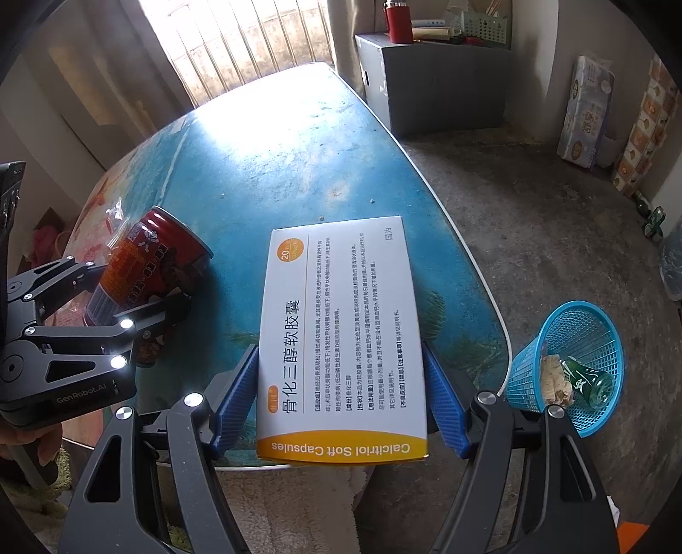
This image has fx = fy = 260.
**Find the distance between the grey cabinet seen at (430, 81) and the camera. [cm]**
Around 69.4 cm.

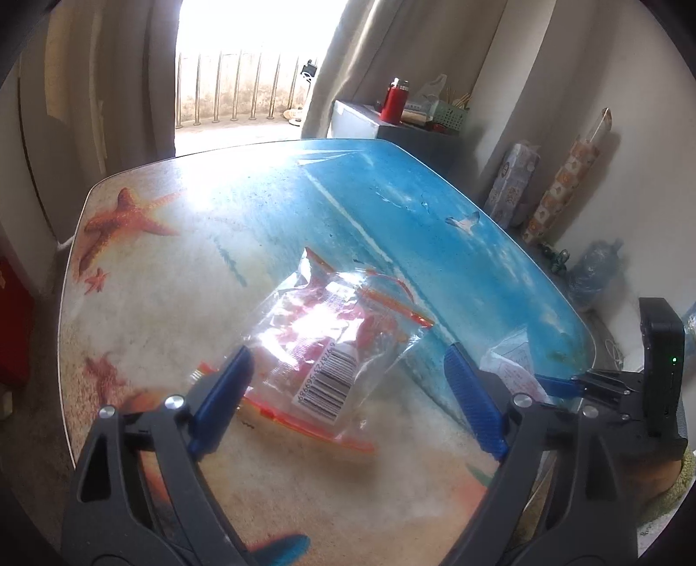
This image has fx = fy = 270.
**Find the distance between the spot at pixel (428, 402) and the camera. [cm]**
Around 18.1 cm.

